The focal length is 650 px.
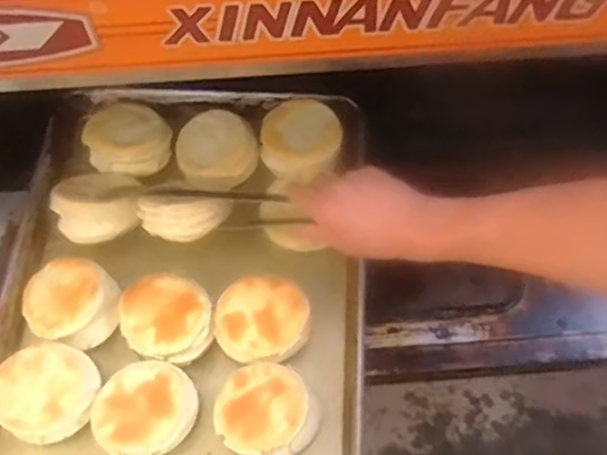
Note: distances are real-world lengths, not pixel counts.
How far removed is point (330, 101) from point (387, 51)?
28.8 centimetres

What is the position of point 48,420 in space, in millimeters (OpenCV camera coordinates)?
(-251, 190, 636)

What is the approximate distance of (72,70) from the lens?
0.54 meters

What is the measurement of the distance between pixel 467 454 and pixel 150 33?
1.29 m

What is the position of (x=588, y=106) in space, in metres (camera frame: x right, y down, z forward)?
(0.382, -0.162, 0.867)

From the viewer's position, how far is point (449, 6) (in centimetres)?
50.7

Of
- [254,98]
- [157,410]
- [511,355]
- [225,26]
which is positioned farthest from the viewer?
[254,98]

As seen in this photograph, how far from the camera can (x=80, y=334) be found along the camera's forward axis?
0.70m

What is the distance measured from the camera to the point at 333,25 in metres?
0.51

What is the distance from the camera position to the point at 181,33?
20.02 inches

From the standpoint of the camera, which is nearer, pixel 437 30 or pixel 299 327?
pixel 437 30

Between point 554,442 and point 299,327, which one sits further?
point 554,442

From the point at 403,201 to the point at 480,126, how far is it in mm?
399

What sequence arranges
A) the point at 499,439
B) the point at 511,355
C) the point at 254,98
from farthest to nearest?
1. the point at 499,439
2. the point at 254,98
3. the point at 511,355

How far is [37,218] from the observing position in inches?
30.86

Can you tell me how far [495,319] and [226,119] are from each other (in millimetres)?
410

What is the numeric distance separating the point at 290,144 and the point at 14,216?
365 millimetres

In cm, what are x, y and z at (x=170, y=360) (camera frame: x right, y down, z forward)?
(-14.4, 14.4, 70.1)

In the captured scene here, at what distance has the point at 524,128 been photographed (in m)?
0.93

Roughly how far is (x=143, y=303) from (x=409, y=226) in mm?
294

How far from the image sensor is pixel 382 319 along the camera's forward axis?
0.76 metres

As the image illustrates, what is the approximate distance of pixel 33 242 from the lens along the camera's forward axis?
775 millimetres

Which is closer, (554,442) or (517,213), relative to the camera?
(517,213)
